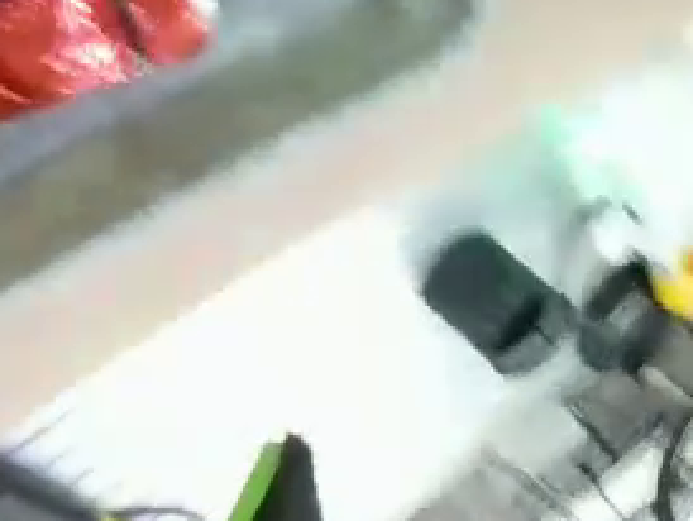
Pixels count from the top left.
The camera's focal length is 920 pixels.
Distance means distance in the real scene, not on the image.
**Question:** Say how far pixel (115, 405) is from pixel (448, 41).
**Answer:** 16.1 inches

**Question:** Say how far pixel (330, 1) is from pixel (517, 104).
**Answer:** 6.1 inches

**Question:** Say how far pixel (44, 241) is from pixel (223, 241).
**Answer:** 6.2 inches

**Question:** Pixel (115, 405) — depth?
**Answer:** 25.5 inches

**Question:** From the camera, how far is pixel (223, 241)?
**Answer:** 18.4 inches

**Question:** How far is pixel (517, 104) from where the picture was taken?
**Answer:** 19.4 inches

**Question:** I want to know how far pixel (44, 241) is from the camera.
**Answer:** 12.5 inches

